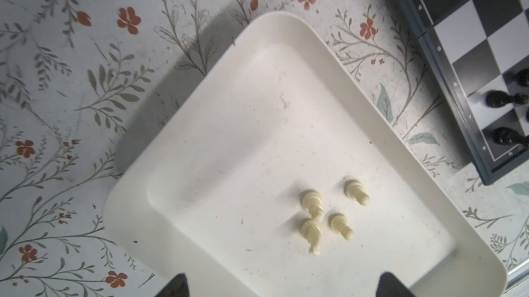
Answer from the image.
Turn the image a quarter turn counterclockwise. Which of the cream-white pawn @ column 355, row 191 or the black chessman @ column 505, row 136 would then be further left?
the black chessman
If the black chessman were spun around to face directly toward the cream-white pawn, which side of the picture would it be facing, right or left?
left
Which way, right or left in the image, would the cream-white pawn be shoved if the black chessman were pushed straight into it?
left
Suppose a robot must pull the board @ column 498, row 6, not push it, so it lines up with the image centre. Which side of the board @ column 498, row 6 should the gripper hold, right or left?
left
Splitting the image down the middle and listing items per half, on which half's list, right or left, does the board @ column 498, row 6 not appear?
left
